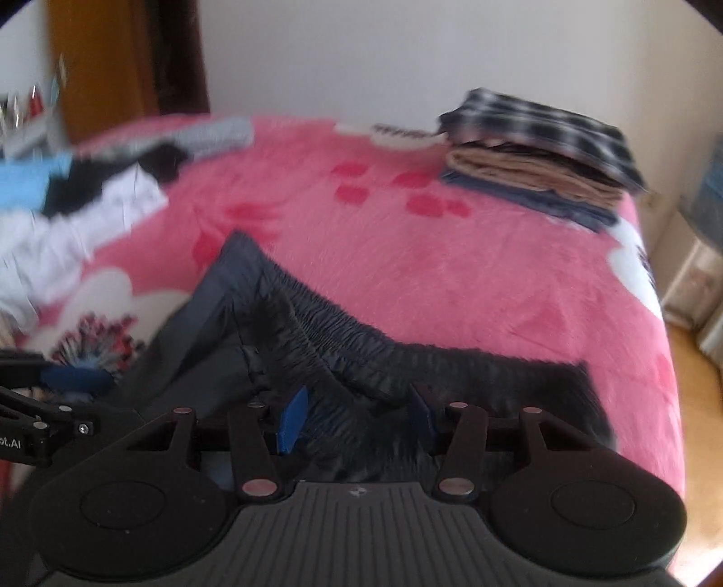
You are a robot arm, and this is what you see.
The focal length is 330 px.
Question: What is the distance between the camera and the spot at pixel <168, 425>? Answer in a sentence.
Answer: Looking through the camera, the spot at pixel <168, 425> is about 7.8 cm away.

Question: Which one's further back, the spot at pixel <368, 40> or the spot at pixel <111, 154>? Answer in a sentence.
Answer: Of the pair the spot at pixel <368, 40> and the spot at pixel <111, 154>, the one farther out is the spot at pixel <368, 40>.

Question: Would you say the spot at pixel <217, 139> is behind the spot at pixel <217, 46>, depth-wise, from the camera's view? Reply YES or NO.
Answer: NO

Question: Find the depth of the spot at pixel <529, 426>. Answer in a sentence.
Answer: Seen from the camera, the spot at pixel <529, 426> lies at a depth of 7.7 cm.

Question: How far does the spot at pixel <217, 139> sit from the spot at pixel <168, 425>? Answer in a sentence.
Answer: The spot at pixel <168, 425> and the spot at pixel <217, 139> are 49.1 cm apart.

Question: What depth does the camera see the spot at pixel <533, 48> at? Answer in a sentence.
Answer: The spot at pixel <533, 48> is at a depth of 74.5 cm.

